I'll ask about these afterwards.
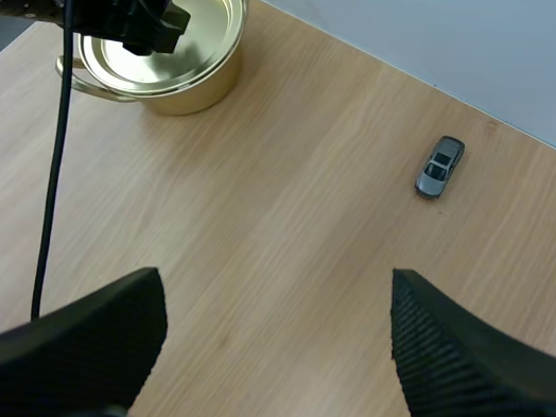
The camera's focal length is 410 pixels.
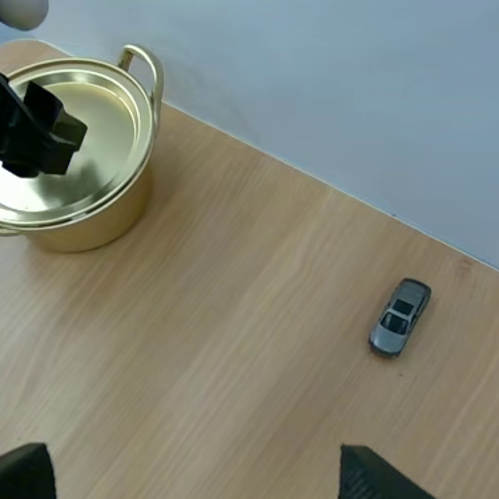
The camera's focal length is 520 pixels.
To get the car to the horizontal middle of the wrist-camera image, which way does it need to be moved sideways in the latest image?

left

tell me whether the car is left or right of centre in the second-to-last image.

right

